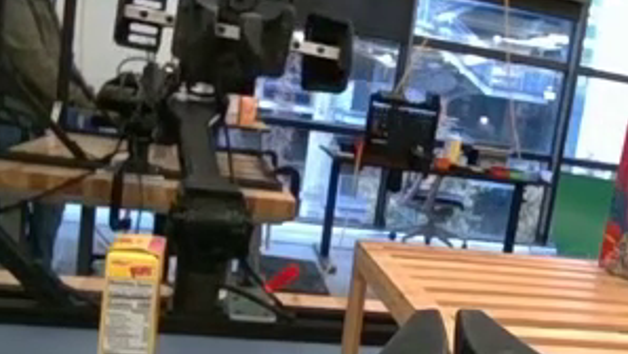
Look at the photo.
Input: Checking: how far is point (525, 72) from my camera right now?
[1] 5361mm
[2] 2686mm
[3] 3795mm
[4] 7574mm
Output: [3]
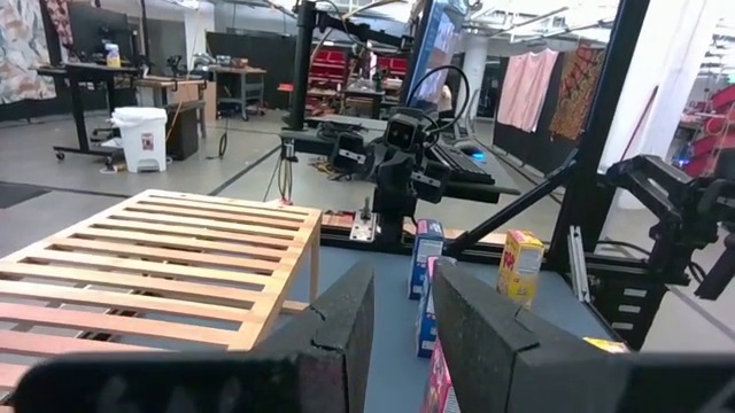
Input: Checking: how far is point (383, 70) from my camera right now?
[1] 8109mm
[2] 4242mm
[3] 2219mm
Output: [2]
